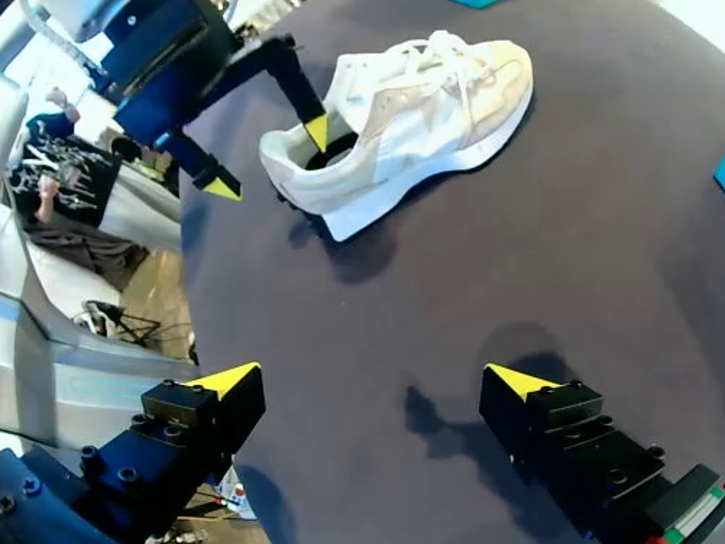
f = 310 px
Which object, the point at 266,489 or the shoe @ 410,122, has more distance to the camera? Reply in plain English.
Of the two, the point at 266,489 and the shoe @ 410,122, the farther is the point at 266,489.
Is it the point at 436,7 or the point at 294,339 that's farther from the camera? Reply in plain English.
Of the point at 436,7 and the point at 294,339, the one farther from the camera is the point at 436,7.
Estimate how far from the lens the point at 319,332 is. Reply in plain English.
In this image, the depth of the point at 319,332 is roughly 298 millimeters.
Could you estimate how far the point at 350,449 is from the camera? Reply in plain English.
The distance between the camera and the point at 350,449 comes out to 250 millimeters.
